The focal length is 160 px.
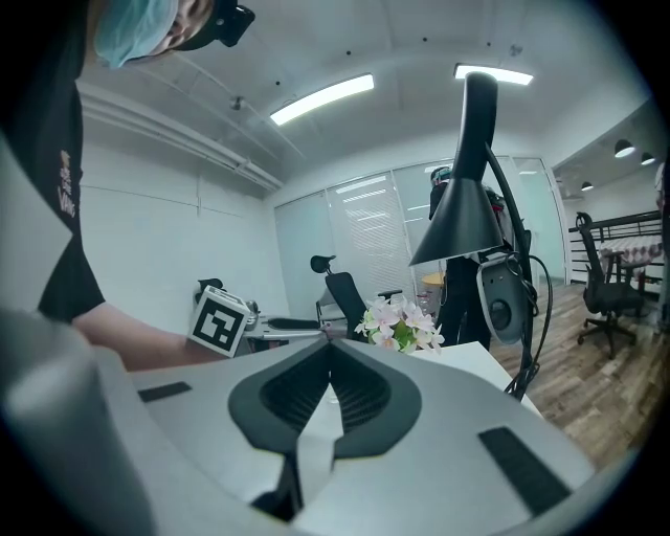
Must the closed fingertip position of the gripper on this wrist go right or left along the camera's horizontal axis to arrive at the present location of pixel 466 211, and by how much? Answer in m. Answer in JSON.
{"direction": "right", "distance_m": 0.173}

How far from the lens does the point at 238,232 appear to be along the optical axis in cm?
223.9

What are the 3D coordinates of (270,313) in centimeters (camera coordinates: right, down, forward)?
(-109.1, 84.3, 251.6)

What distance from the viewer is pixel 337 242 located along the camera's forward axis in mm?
2456

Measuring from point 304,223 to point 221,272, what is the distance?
1.511 m

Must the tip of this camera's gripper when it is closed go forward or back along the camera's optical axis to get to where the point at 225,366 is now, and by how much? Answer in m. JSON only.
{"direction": "back", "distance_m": 0.043}

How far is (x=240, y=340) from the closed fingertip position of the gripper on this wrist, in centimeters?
13.6

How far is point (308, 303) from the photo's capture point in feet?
8.745

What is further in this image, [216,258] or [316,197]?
[316,197]

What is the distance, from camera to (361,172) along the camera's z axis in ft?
7.548

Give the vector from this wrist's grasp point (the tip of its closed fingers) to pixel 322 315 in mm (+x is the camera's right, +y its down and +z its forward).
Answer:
(-151, 634, 1935)

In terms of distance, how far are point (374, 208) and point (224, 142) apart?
2.701m

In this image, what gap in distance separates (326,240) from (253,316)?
2.352 m

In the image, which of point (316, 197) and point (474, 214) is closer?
point (474, 214)

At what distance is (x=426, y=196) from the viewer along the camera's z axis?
199.8 cm

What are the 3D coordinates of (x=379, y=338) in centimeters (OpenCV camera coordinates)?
(8.9, 14.9, 29.3)

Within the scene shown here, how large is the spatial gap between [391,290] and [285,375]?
91.38 inches

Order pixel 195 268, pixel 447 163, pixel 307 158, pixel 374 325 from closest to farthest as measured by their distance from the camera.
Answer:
pixel 374 325, pixel 195 268, pixel 447 163, pixel 307 158

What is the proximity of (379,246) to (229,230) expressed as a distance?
225.2 centimetres

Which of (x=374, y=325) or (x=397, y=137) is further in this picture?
(x=397, y=137)

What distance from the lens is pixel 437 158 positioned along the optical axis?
191.1cm

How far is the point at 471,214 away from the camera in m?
0.157

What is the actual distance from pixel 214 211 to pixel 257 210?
86.0cm

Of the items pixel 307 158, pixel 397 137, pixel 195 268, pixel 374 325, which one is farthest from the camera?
pixel 307 158

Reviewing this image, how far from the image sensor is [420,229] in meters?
2.046

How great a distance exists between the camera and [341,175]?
7.892ft

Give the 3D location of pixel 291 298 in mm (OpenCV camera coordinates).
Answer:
(-786, 634, 2782)
